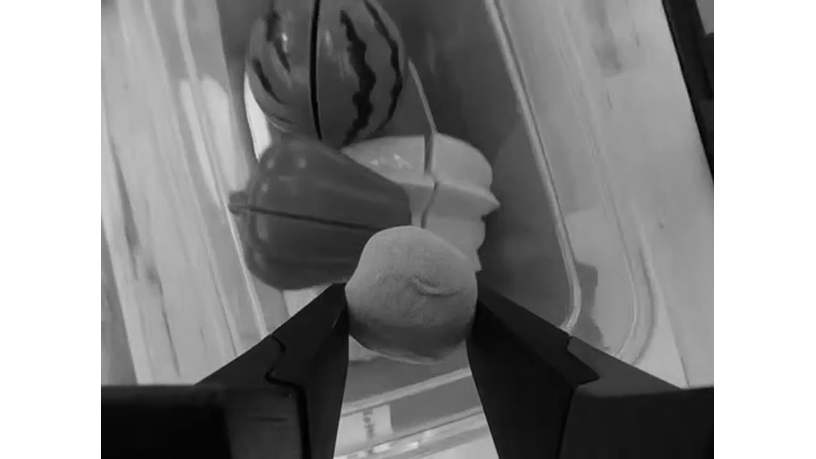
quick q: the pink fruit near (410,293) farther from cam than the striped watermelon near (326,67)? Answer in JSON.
{"value": false}
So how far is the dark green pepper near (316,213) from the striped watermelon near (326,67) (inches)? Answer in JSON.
{"value_in": 2.1}
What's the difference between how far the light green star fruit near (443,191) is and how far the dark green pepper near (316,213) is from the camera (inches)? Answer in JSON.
{"value_in": 1.6}
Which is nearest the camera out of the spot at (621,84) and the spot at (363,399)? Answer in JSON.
{"value": "spot at (363,399)"}
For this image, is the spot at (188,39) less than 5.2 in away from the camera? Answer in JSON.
{"value": false}
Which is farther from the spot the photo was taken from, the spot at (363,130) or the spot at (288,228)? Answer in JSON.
{"value": "spot at (363,130)"}
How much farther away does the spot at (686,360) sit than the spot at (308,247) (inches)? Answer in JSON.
{"value_in": 4.4}
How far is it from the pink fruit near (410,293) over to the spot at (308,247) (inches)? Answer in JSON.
{"value_in": 1.7}
